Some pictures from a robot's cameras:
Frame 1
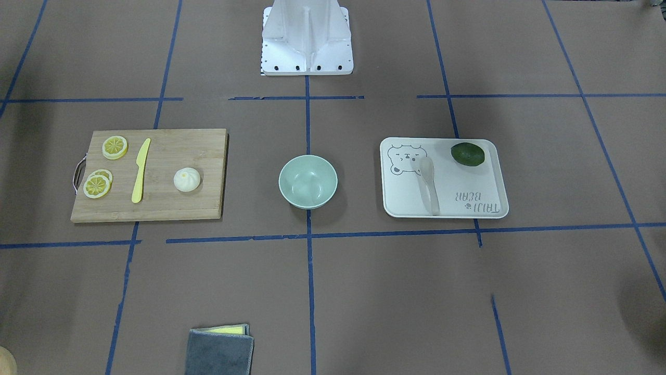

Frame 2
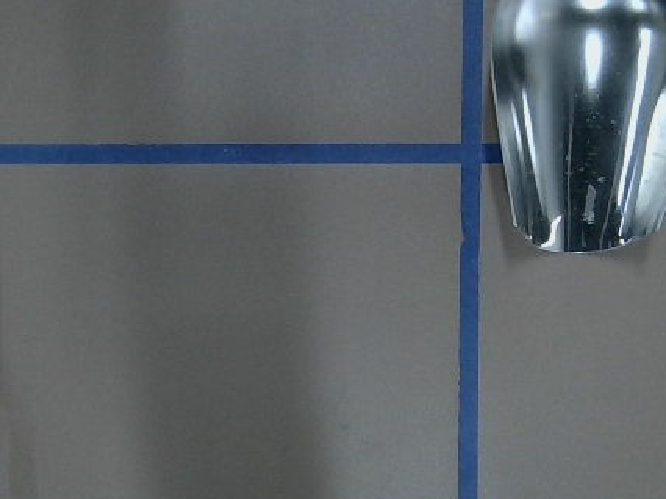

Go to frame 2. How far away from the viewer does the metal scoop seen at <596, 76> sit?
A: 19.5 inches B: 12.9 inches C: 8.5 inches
B
